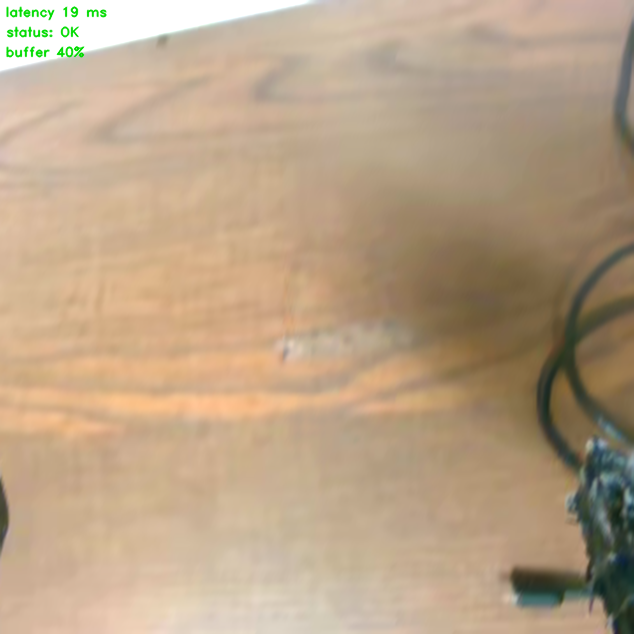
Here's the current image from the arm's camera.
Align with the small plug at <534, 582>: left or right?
right
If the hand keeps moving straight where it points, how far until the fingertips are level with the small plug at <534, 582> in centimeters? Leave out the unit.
12.7
